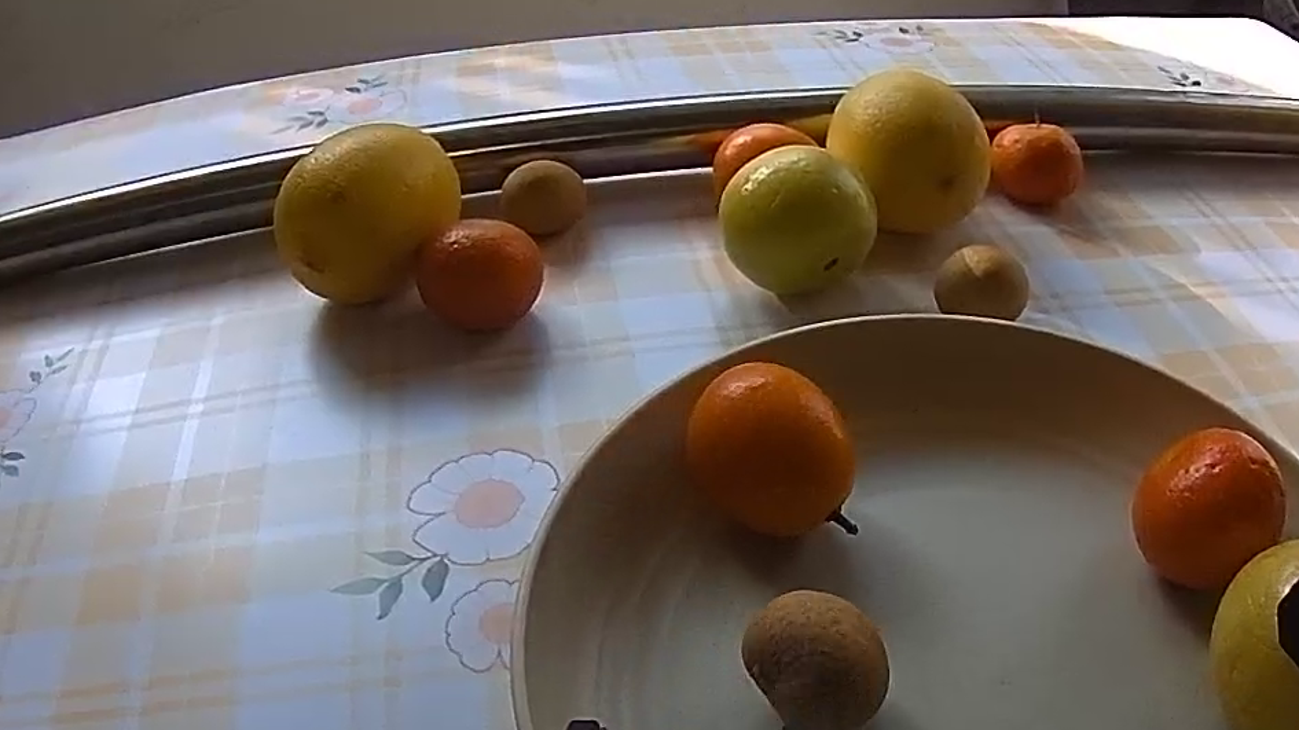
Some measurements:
Starting a slow downward pan at the top of the picture, which would a viewer see before the other: the small brown fruit near x=811, y=652 or the tangerine near x=766, y=435? Format: JSON
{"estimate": "the tangerine"}

For a narrow frame that holds only half the photo, right or left, which half should go in so the part of the cream plate near x=1048, y=670 is included? Format: JSON
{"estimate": "right"}

